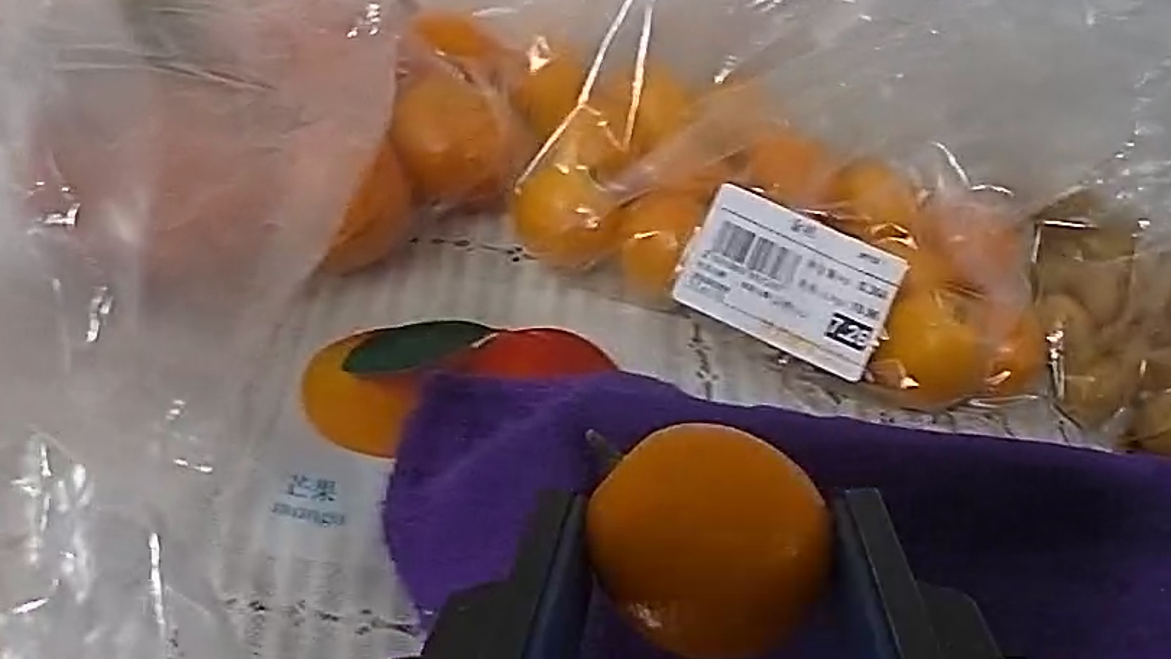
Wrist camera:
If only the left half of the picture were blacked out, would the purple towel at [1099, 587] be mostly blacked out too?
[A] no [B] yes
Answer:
A
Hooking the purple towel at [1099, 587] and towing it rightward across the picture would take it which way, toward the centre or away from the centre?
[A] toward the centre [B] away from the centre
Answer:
B
